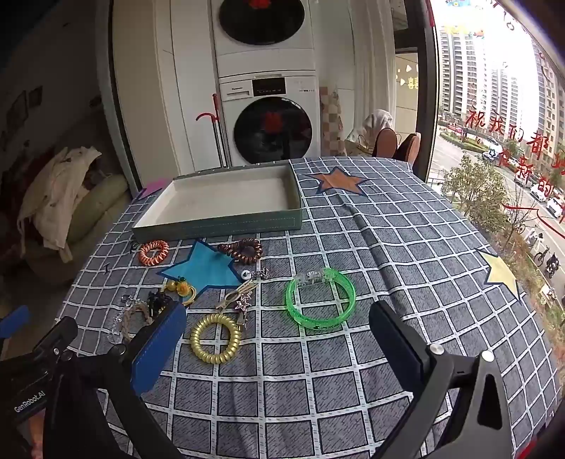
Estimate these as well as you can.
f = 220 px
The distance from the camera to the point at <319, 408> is 0.137 m.
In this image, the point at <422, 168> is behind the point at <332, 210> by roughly 0.609 m.
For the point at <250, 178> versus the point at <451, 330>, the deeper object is the point at <250, 178>.
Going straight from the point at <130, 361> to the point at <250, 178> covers 0.468 m.
